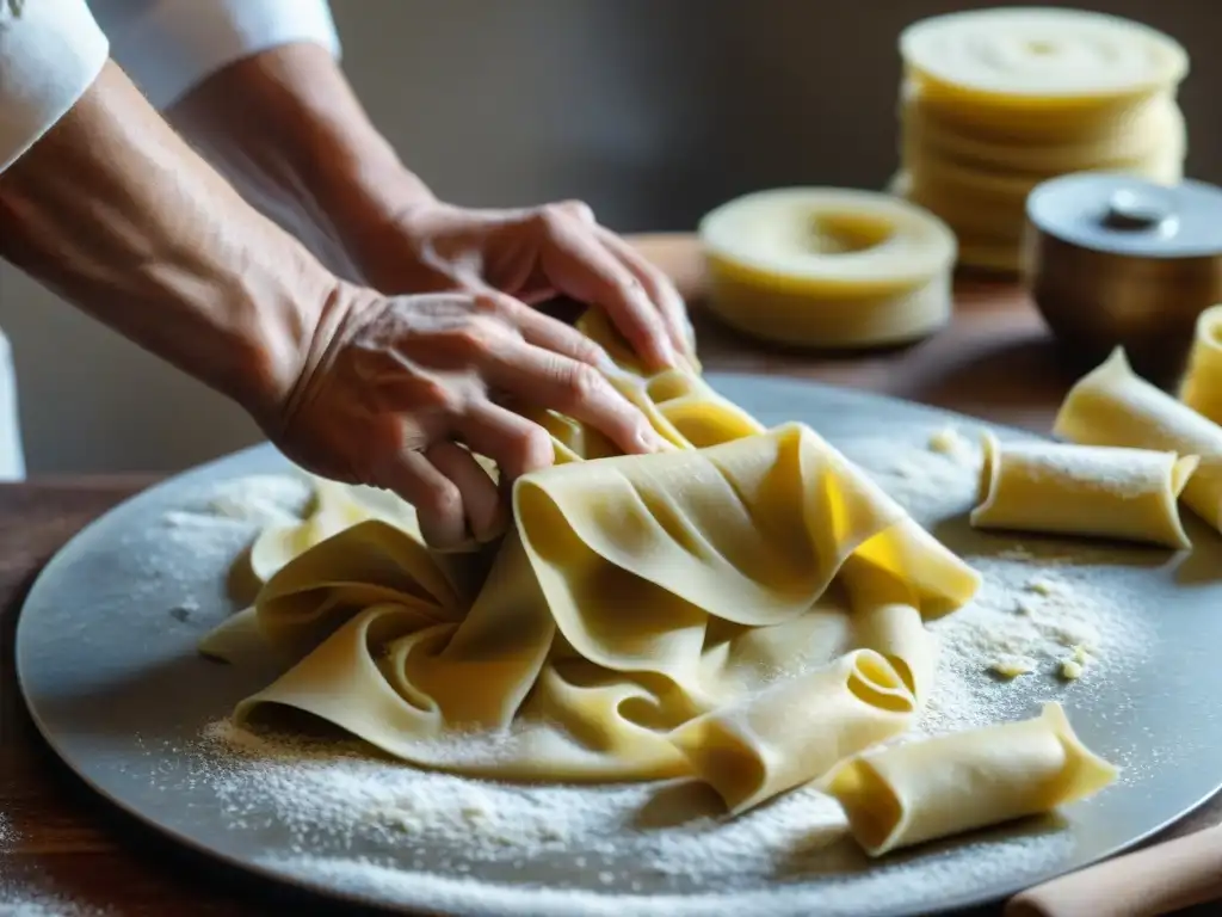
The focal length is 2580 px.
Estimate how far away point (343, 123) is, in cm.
137.5
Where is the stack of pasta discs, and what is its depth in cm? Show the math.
Pixel: (1030, 115)
Edges: (901, 157), (1186, 63)
Apparent size = √((1186 − 901)² + (157 − 63)²) = 300 px
Physical size ≈ 19.0 cm
Depth = focal length × physical size / apparent size = 2580 × 19.0 / 300 = 163.4 cm
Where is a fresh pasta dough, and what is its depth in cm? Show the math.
Pixel: (629, 619)
Edges: (214, 631), (1069, 734)
Apparent size = √((1069 − 214)² + (734 − 631)²) = 861 px
Physical size ≈ 37.5 cm
Depth = focal length × physical size / apparent size = 2580 × 37.5 / 861 = 112.4 cm
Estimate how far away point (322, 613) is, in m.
1.15
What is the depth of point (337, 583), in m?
1.15
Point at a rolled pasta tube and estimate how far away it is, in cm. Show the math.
Pixel: (964, 781)
Edges: (843, 806), (1111, 764)
Apparent size = √((1111 − 843)² + (806 − 764)²) = 271 px
Physical size ≈ 10.7 cm
Depth = focal length × physical size / apparent size = 2580 × 10.7 / 271 = 101.9 cm
